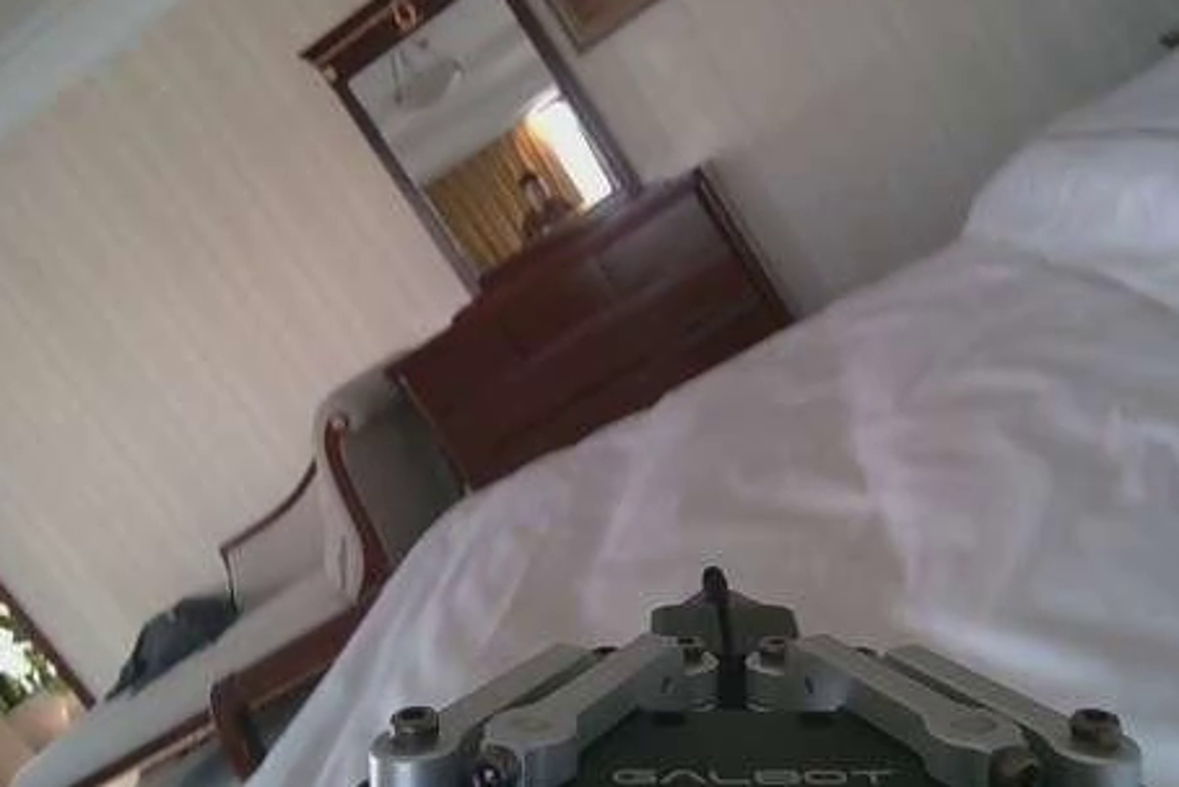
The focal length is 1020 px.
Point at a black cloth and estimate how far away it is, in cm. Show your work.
Location: (193, 622)
Edges: (121, 670), (229, 598)
Size in pixels = √((229 − 121)² + (670 − 598)²) = 130 px
Real size ≈ 45.6 cm
Distance from the camera = focal length × real size / size in pixels = 1020 × 45.6 / 130 = 357.8 cm
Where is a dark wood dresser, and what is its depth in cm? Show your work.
Location: (647, 292)
Edges: (430, 421), (741, 238)
Size in pixels = √((741 − 430)² + (421 − 238)²) = 361 px
Real size ≈ 113.1 cm
Distance from the camera = focal length × real size / size in pixels = 1020 × 113.1 / 361 = 319.6 cm
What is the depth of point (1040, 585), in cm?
53.5
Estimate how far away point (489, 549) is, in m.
1.265
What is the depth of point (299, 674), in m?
1.755
